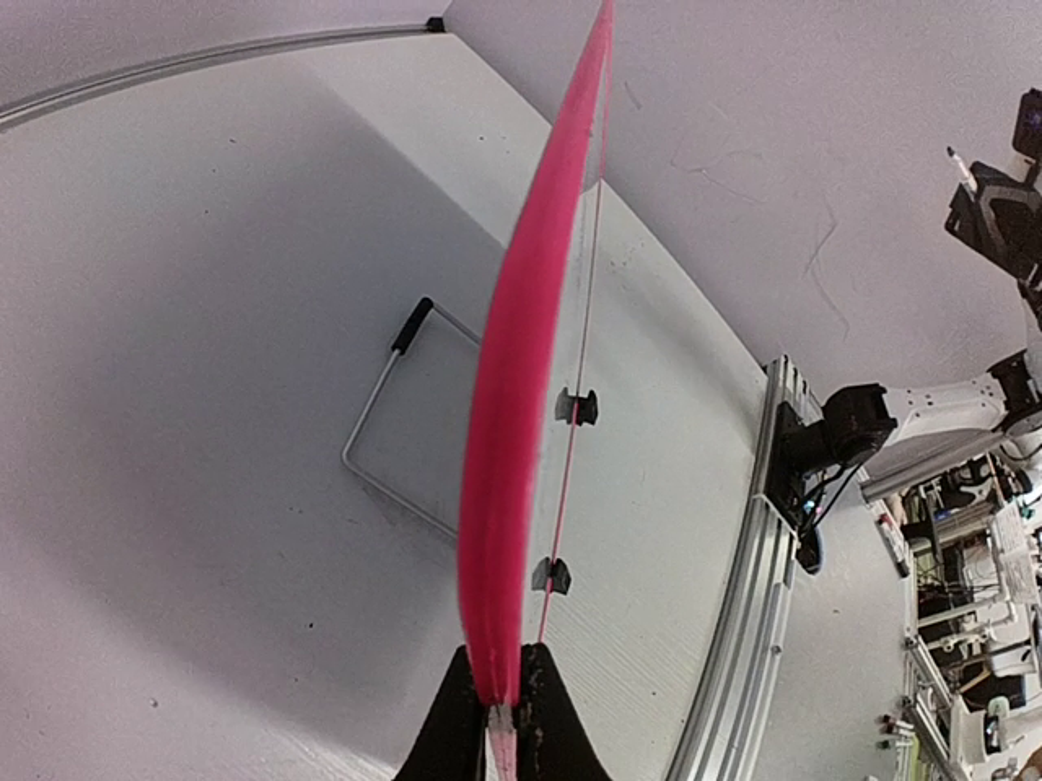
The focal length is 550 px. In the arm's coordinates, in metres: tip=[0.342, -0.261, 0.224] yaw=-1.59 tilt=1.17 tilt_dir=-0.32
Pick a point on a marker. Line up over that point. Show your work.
Marker: at (967, 179)
Where the gripper would land: (265, 683)
Gap right in the image ≈ 0.260 m
Gap up in the image ≈ 0.245 m
Image right, in the arm's axes = (cos(yaw), sin(yaw)) = (cos(-1.59), sin(-1.59)) = (-0.019, -1.000)
Image up, in the arm's axes = (-sin(yaw), cos(yaw)) = (1.000, -0.019)
Move = gap right × image right + gap up × image up = 0.260 × (-0.019, -1.000) + 0.245 × (1.000, -0.019) = (0.240, -0.265) m
New position = tip + move = (0.342, -0.261) + (0.240, -0.265) = (0.582, -0.526) m
Distance to move = √(0.240² + (-0.265)²) = 0.358 m
Lined up already (within 0.02 m)? 0.358 ≥ 0.02, so no
